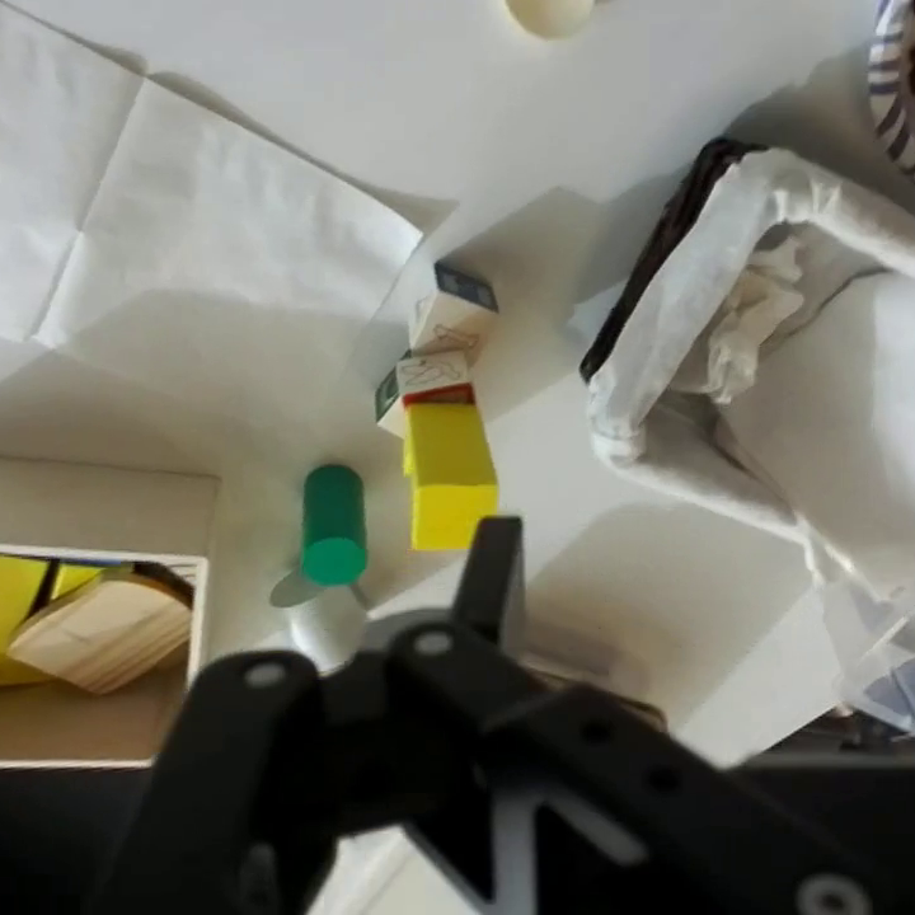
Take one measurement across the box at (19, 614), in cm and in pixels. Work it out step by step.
Actual size ≈ 14.5 cm
Edges: (8, 766), (31, 461)
Apparent size = √((31 - 8)² + (766 - 461)²) = 306 px
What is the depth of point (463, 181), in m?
0.398
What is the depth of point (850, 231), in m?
0.368
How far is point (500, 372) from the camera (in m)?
0.453
